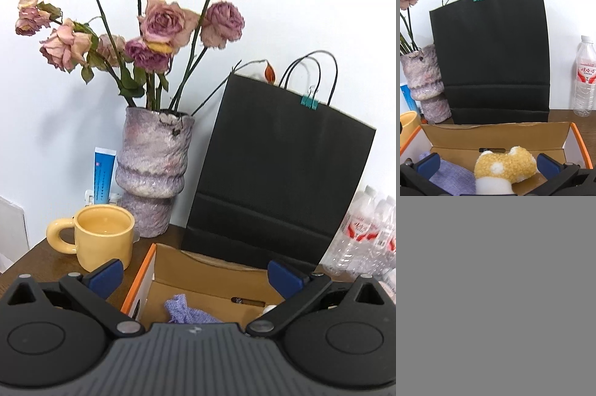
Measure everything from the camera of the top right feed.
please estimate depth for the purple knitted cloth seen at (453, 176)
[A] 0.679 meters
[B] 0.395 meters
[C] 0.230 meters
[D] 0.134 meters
C
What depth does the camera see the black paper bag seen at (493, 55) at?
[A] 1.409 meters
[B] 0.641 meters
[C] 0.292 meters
C
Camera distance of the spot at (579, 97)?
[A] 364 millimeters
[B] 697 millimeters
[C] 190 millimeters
A
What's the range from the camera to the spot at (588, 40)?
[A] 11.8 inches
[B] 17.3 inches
A
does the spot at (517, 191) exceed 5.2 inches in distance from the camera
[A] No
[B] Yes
B
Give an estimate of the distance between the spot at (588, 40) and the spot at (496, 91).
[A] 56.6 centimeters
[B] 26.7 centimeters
B
